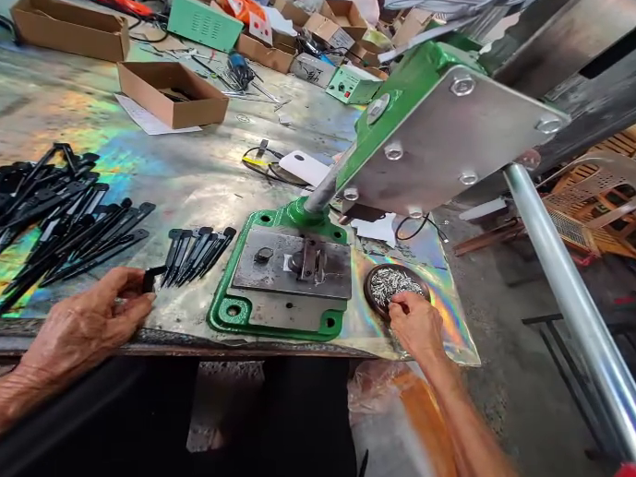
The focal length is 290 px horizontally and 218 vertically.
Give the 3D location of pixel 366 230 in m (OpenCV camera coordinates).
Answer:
(0.089, -0.024, 0.522)

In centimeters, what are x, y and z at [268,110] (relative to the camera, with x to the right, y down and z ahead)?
(-11.9, -41.2, 65.6)

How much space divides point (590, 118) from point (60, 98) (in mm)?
1656

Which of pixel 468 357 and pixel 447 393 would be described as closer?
pixel 447 393

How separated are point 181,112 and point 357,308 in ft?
1.664

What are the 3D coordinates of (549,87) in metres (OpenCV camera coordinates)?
(0.107, -0.092, 0.113)

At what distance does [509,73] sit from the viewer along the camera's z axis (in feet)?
0.359

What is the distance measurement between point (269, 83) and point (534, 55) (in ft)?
2.665

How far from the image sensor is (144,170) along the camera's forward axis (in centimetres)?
44.0

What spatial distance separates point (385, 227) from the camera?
55.5 cm

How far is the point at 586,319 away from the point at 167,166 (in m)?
0.528

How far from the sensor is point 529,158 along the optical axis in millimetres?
207

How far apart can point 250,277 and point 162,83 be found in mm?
536

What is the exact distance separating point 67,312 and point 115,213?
0.189 m

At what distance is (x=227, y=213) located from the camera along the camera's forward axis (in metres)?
0.456

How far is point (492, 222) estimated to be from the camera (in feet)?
6.057

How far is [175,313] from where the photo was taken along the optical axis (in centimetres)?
36.4

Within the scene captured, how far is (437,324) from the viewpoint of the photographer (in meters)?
0.382

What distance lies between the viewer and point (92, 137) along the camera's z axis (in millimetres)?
437
